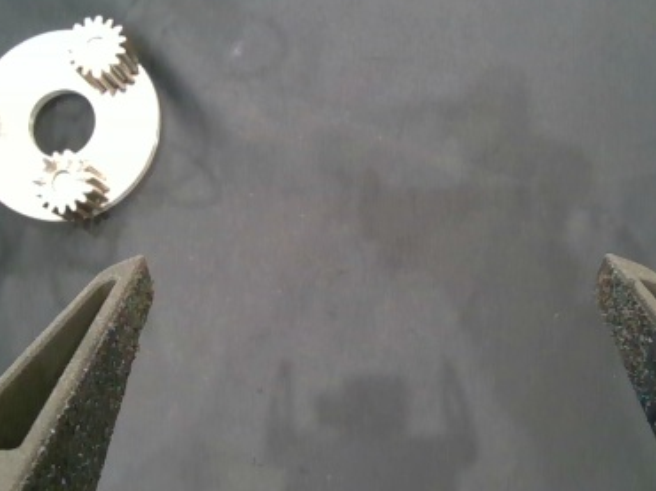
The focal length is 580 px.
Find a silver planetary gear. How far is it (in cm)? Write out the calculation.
Location: (73, 187)
Opposite edges: (52, 212), (87, 163)
Size in the image = √((87 - 52)² + (212 - 163)²) = 60 px
Actual size ≈ 4.1 cm
Depth = focal length × actual size / size in the image = 580 × 4.1 / 60 = 39.6 cm
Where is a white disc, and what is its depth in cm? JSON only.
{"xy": [31, 77], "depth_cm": 40.3}
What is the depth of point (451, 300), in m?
0.376
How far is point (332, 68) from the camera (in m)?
0.397
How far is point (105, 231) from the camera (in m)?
0.399
